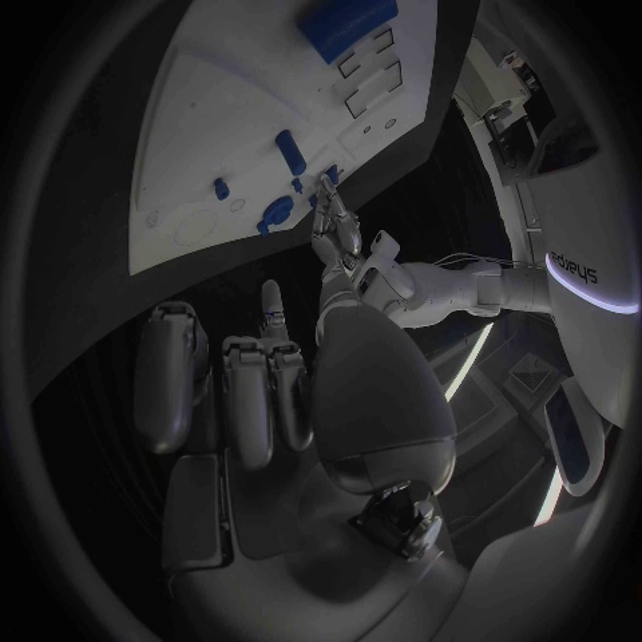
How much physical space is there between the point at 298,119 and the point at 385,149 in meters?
0.299

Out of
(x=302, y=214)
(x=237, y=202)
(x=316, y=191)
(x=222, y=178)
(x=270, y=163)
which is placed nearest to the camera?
(x=222, y=178)

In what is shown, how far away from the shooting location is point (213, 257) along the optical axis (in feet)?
1.029

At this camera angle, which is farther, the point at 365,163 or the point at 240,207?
the point at 365,163

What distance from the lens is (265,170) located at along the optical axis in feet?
0.590

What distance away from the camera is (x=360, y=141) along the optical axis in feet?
0.775

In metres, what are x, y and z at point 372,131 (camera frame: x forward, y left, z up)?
(0.221, -0.091, 0.244)

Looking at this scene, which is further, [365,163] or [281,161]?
[365,163]

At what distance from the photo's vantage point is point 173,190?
110mm

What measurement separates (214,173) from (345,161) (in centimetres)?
24.2

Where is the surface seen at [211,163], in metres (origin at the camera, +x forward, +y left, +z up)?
(0.119, 0.091, 0.110)

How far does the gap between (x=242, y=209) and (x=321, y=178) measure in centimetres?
14.6

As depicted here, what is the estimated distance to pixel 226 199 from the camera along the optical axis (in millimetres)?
191

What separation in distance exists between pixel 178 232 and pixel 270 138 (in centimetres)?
14.4

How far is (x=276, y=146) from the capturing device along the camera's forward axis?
0.496 ft

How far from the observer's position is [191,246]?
0.729ft

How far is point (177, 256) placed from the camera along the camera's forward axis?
211 millimetres

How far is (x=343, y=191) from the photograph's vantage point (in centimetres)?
44.5

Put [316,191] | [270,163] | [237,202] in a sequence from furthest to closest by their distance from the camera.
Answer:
[316,191], [237,202], [270,163]

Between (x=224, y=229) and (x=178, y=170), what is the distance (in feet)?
0.521

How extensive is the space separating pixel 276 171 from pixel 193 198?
0.108m

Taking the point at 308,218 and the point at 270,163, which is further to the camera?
the point at 308,218

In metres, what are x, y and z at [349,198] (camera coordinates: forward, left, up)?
(0.532, -0.110, 0.319)
